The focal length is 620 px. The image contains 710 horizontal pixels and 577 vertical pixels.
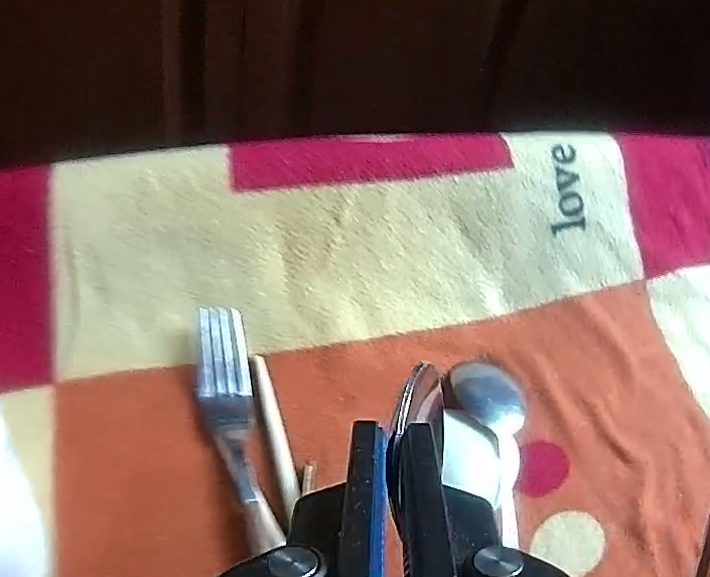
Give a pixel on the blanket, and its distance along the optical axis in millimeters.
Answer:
(356, 262), 326 millimeters

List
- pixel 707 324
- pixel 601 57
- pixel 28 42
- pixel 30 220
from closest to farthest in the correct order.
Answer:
pixel 30 220 < pixel 707 324 < pixel 28 42 < pixel 601 57

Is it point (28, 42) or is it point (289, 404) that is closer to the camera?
point (289, 404)

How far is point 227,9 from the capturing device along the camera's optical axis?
63.3 centimetres

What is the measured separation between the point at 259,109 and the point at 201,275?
19.54 inches

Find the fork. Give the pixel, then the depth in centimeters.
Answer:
[227, 403], 28.0 centimeters

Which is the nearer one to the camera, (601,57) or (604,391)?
(604,391)

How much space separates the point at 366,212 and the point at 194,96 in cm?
47.1

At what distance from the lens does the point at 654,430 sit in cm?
30.2

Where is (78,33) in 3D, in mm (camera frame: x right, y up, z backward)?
(-310, 282, -600)

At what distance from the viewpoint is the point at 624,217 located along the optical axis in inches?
14.51

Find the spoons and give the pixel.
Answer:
(481,433)

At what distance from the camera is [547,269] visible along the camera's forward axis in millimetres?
352

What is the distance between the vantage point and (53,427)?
0.853 feet

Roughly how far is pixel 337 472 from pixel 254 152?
167 mm

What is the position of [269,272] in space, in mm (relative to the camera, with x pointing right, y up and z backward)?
(-44, 8, -315)

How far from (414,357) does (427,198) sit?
0.291 ft

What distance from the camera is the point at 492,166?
0.349m

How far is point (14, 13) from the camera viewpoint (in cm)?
55.5

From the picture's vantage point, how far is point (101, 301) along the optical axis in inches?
11.36
